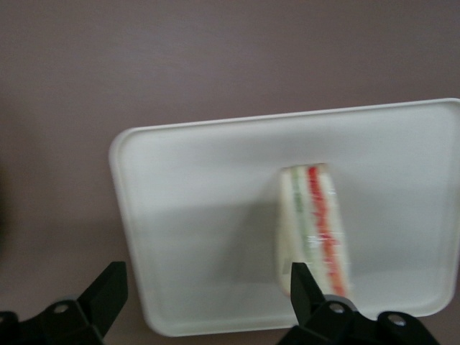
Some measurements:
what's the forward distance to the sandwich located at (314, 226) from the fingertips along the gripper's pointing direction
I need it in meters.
Around 0.084 m to go.
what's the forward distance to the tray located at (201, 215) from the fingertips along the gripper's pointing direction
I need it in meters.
Around 0.151 m to go.
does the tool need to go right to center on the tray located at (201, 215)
No.
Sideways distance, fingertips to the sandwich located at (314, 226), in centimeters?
Something like 8.6 cm to the right.
